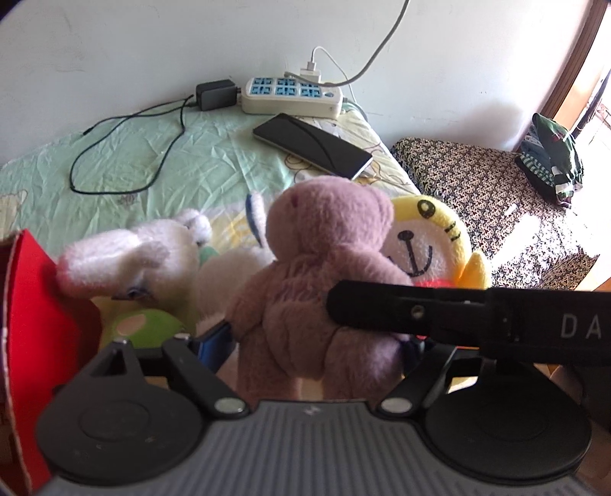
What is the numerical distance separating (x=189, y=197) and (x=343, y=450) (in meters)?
0.332

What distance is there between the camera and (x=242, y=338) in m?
0.121

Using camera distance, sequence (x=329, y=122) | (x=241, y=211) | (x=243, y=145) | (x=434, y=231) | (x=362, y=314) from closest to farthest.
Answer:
(x=362, y=314) < (x=434, y=231) < (x=241, y=211) < (x=243, y=145) < (x=329, y=122)

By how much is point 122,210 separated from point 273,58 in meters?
0.381

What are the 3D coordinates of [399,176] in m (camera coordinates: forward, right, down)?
(0.392, 0.123, -0.112)

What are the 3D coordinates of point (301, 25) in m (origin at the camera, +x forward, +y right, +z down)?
(0.394, -0.024, -0.415)

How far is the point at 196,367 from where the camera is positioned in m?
0.076

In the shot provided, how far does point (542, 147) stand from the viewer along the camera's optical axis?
26.27 inches

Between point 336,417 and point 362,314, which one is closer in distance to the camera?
point 336,417

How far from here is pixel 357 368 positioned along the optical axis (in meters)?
0.099

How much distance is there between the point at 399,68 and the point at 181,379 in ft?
2.247

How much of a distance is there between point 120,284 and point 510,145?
48.77 inches

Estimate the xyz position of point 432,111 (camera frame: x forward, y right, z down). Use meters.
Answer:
(0.660, 0.320, -0.386)

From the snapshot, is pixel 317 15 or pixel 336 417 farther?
pixel 317 15

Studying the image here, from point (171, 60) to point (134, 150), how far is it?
0.183 metres

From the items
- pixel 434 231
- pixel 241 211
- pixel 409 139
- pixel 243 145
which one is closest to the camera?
pixel 434 231

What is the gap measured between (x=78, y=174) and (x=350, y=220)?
446 millimetres

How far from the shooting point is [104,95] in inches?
13.92

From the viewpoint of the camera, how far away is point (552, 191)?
661 millimetres

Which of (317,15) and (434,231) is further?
(317,15)

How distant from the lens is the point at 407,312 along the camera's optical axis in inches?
3.60

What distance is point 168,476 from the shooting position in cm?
3.5

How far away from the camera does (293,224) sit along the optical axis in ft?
0.404
